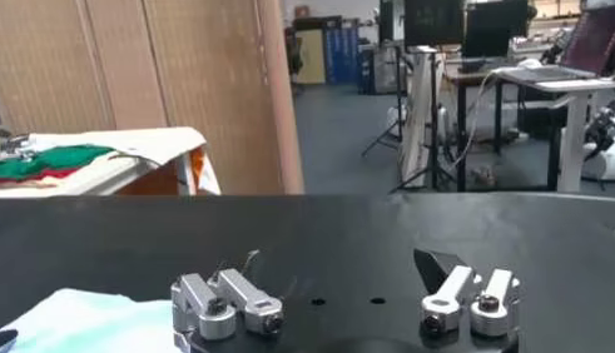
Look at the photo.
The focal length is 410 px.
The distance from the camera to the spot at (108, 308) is 404 millimeters.
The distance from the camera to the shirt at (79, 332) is 363 millimeters.
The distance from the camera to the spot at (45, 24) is 2050 millimeters.
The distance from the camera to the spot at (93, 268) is 536 millimeters.
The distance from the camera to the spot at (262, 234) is 570 millimeters.
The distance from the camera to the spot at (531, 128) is 3558 millimeters.
